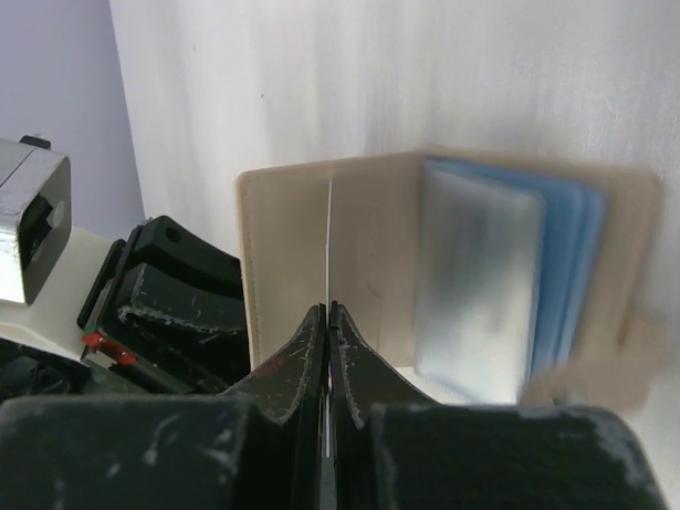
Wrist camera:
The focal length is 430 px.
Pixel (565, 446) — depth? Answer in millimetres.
32
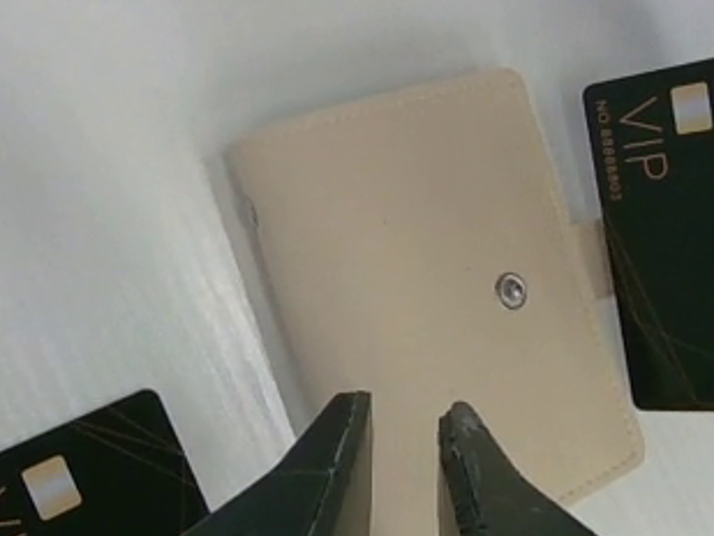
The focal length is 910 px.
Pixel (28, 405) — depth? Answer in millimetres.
183
